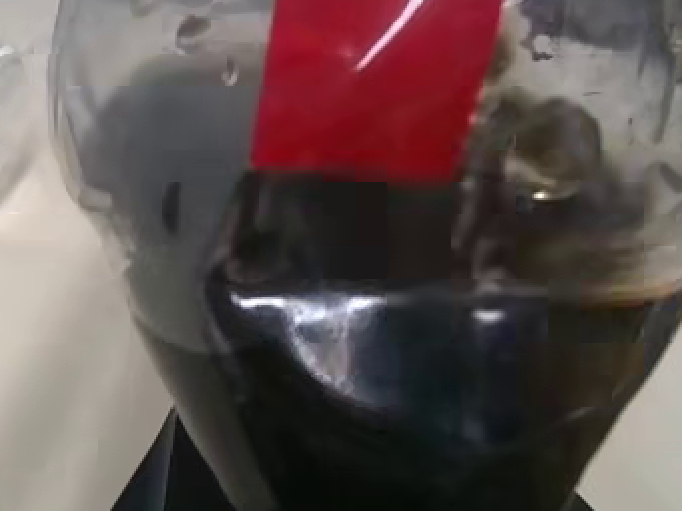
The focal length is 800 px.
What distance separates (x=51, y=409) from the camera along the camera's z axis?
20.8 centimetres

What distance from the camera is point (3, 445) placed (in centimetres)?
19.5

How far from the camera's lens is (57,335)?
236 mm

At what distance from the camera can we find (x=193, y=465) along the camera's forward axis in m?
0.069

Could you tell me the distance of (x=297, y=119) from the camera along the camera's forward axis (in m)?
0.064

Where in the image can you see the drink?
(418,433)

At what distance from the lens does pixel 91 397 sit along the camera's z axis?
0.215 meters
